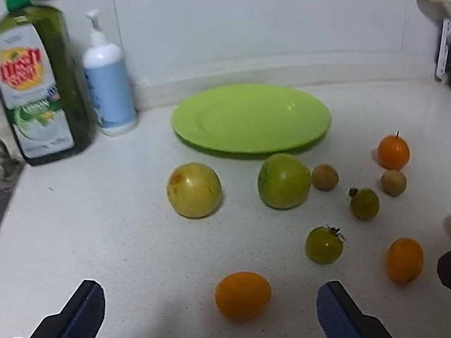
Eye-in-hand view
I'm about to grab the orange. How wide is it?
Around 0.038 m across.
How far into the scene is the empty green plate, counting from the camera?
The depth is 0.436 m.
Looking at this photo, is the pump bottle or the orange farther from where the picture was taken?
I think the pump bottle.
